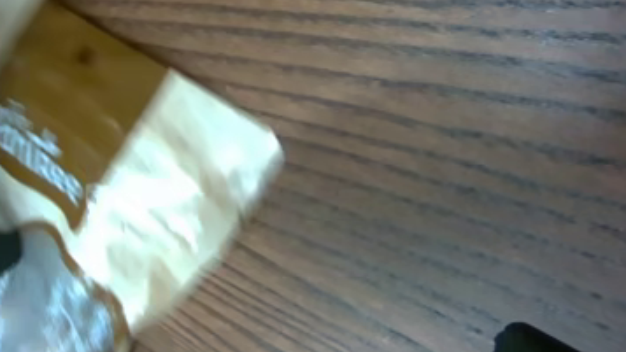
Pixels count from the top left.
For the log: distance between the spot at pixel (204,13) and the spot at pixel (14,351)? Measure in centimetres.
About 17 cm apart.

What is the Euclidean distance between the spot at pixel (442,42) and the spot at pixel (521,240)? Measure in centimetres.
Looks like 5 cm.

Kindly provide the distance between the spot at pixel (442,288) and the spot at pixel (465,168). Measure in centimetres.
3 cm or so.

